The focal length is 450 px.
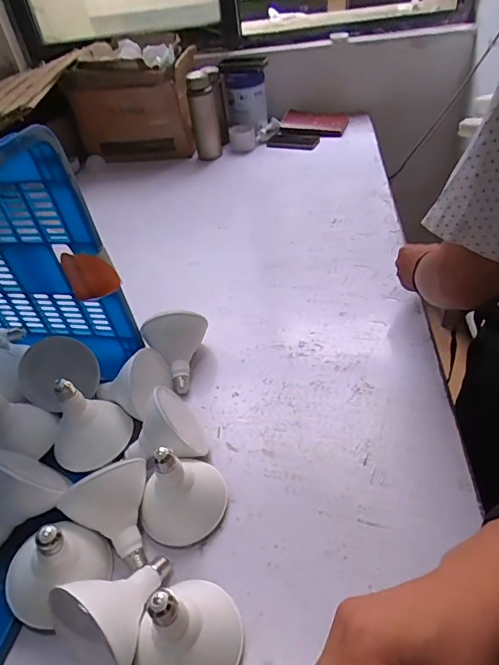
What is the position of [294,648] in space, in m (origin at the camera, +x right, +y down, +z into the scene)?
(0.047, 0.331, 0.467)

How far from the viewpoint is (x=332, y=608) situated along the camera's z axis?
1.603ft

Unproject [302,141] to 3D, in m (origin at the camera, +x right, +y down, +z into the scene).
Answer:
(0.166, -0.599, 1.398)

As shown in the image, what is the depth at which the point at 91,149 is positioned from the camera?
4.681 feet

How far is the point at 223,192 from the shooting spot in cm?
140.3

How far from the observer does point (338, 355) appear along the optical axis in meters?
0.75

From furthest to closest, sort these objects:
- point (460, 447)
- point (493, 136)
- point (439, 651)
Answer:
point (460, 447)
point (493, 136)
point (439, 651)

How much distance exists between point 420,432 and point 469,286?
0.792ft

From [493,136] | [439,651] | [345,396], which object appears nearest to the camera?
[439,651]

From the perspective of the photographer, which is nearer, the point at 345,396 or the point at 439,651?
the point at 439,651

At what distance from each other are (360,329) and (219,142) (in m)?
0.90

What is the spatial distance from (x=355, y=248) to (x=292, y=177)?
449mm

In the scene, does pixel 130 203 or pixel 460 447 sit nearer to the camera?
pixel 460 447

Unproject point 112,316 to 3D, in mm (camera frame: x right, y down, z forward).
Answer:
(-219, -26, 715)

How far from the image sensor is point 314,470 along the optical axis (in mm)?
609

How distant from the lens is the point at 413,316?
0.80 meters

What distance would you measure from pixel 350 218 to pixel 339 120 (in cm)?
57.5

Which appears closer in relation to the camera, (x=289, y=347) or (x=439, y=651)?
(x=439, y=651)

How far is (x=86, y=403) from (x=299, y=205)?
774mm

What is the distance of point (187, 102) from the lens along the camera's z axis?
1323mm

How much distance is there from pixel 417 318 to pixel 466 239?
37.4cm

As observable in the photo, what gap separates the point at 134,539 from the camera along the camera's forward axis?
0.54m

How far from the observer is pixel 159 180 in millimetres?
1450
